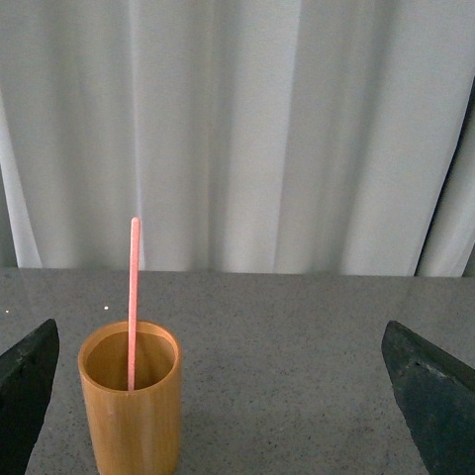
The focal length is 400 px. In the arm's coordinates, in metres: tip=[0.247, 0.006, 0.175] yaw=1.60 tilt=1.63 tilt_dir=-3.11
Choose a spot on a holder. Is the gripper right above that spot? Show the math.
Holder: at (131, 414)
Where the gripper would land: below the image
Gap right in the image ≈ -0.048 m
Gap up in the image ≈ 0.121 m
Image right, in the arm's axes = (cos(yaw), sin(yaw)) = (cos(1.60), sin(1.60)) = (-0.029, 1.000)
Image up, in the arm's axes = (-sin(yaw), cos(yaw)) = (-1.000, -0.029)
Move = gap right × image right + gap up × image up = -0.048 × (-0.029, 1.000) + 0.121 × (-1.000, -0.029) = (-0.120, -0.052) m
Goal = tip + move = (0.247, 0.006) + (-0.120, -0.052) = (0.127, -0.046) m
Distance to move = √((-0.120)² + (-0.052)²) = 0.131 m
Lined up (within 0.02 m)? 0.131 ≥ 0.02, so no
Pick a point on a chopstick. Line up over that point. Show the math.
Chopstick: at (133, 298)
Where the gripper would land: below the image
Gap right in the image ≈ -0.052 m
Gap up in the image ≈ 0.199 m
Image right, in the arm's axes = (cos(yaw), sin(yaw)) = (cos(1.60), sin(1.60)) = (-0.029, 1.000)
Image up, in the arm's axes = (-sin(yaw), cos(yaw)) = (-1.000, -0.029)
Move = gap right × image right + gap up × image up = -0.052 × (-0.029, 1.000) + 0.199 × (-1.000, -0.029) = (-0.197, -0.058) m
Goal = tip + move = (0.247, 0.006) + (-0.197, -0.058) = (0.050, -0.052) m
Distance to move = √((-0.197)² + (-0.058)²) = 0.205 m
Lined up to begin with (within 0.02 m)? 0.205 ≥ 0.02, so no
